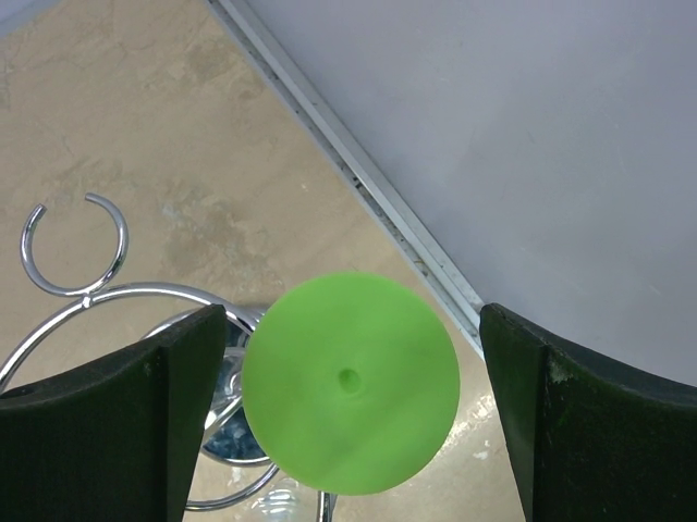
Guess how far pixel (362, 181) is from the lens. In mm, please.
around 444 millimeters
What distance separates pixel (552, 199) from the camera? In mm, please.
around 269 millimeters
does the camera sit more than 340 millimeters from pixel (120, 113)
yes
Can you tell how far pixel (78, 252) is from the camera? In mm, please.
around 412 millimeters
